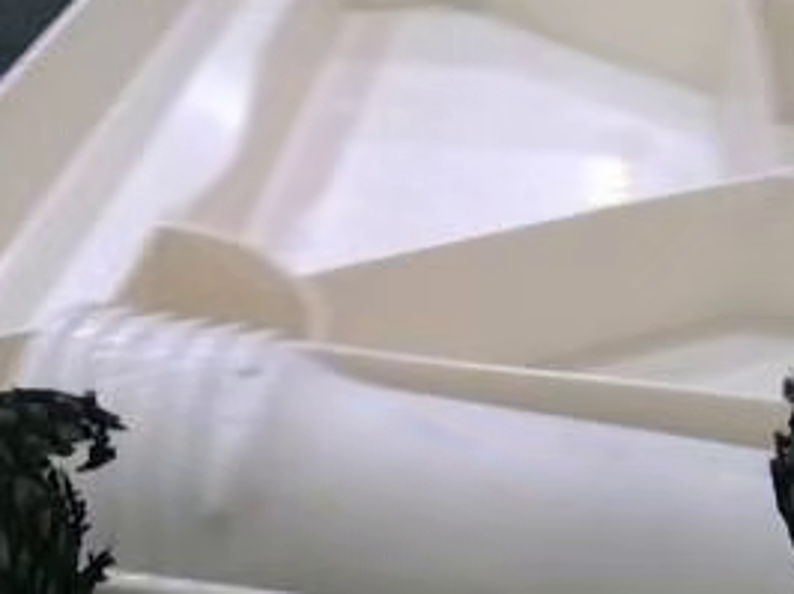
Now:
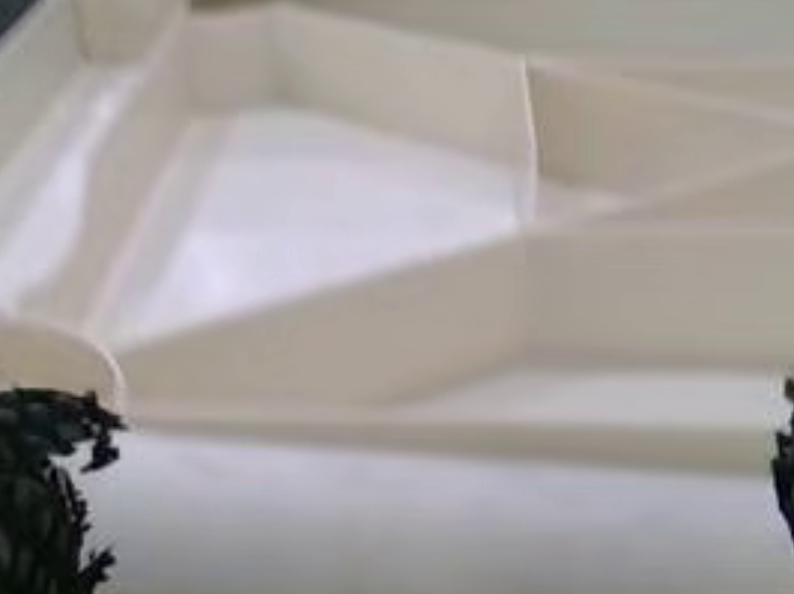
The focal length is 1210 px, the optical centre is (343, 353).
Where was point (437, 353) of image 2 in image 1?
[651, 307]
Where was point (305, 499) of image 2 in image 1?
[552, 486]
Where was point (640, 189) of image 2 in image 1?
out of view
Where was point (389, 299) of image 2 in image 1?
[606, 243]
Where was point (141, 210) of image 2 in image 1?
[302, 112]
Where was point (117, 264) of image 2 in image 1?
[278, 171]
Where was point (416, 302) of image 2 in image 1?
[635, 249]
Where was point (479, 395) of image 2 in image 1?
[696, 359]
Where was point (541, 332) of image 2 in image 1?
[767, 293]
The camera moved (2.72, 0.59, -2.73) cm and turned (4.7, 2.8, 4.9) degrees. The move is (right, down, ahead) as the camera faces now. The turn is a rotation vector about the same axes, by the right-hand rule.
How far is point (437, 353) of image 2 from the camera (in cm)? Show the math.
Match in image 1: (651, 307)
Lens distortion: small
With the camera's turn undone = (651, 307) rotated by (-4.7, -2.8, -4.9) degrees = (588, 383)
Disparity in x = 588 - 437 = 151 px
Pixels from centre = 588 - 343 = 245 px
Depth = (focal length · move right - pixels from centre · move ahead) / disparity = (1210 · 2.72 - 245 · (-2.73)) / 151 = (3291.2 - (-668.85)) / 151 = 3960.05 / 151 = 26.2 cm
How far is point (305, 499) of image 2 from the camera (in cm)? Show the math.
Match in image 1: (552, 486)
Lens distortion: small
With the camera's turn undone = (552, 486) rotated by (-4.7, -2.8, -4.9) degrees = (509, 570)
Disparity in x = 509 - 305 = 204 px
Pixels from centre = 509 - 343 = 166 px
Depth = (focal length · move right - pixels from centre · move ahead) / disparity = (1210 · 2.72 - 166 · (-2.73)) / 204 = (3291.2 - (-453.18)) / 204 = 3744.38 / 204 = 18.4 cm
